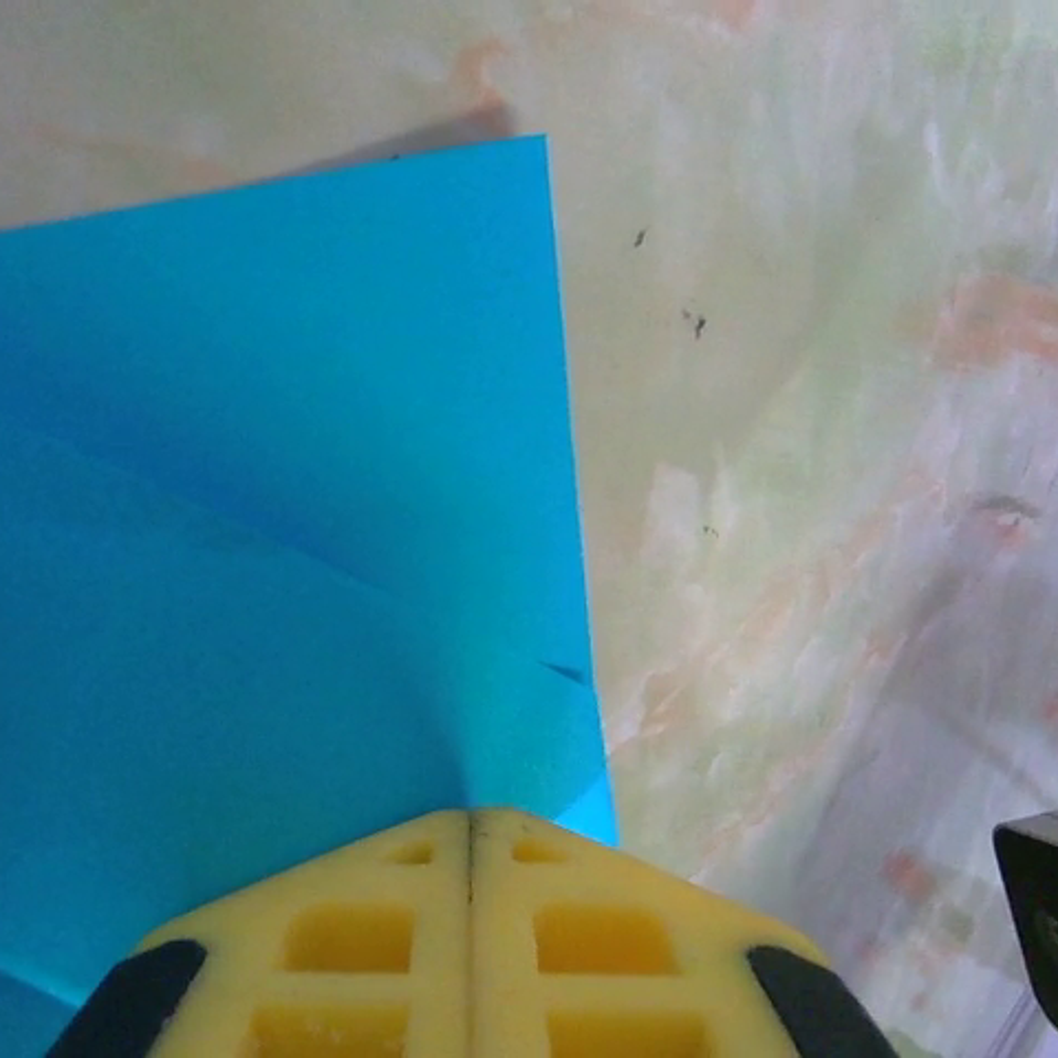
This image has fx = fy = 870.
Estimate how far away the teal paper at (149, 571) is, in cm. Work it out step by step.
Real size ≈ 5.4 cm
Edge pixels: (113, 215), (183, 908)
Apparent size = √((183 − 113)² + (908 − 215)²) = 697 px
Depth = focal length × real size ÷ apparent size = 870 × 5.4 ÷ 697 = 6.7 cm
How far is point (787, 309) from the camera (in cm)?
12.2
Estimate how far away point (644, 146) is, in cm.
9.2
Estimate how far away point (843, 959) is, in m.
0.211
